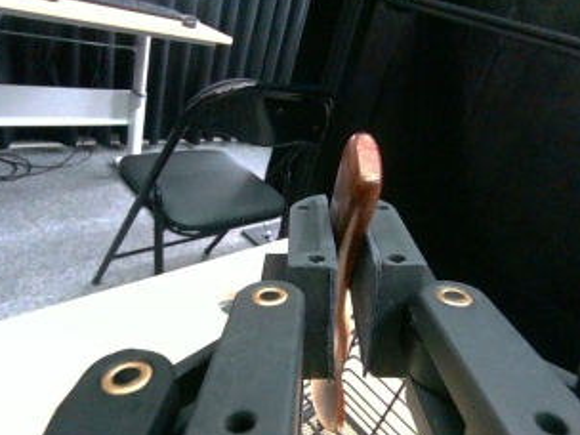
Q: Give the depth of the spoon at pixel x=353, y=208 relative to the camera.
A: Around 8.6 cm.
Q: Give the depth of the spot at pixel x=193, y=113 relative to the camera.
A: Around 80.9 cm.
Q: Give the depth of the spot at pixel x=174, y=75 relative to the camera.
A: Around 213.4 cm.
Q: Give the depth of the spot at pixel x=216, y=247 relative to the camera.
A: Around 164.8 cm.
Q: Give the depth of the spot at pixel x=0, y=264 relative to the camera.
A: Around 129.6 cm.
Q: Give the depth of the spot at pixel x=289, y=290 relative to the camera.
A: Around 7.2 cm.
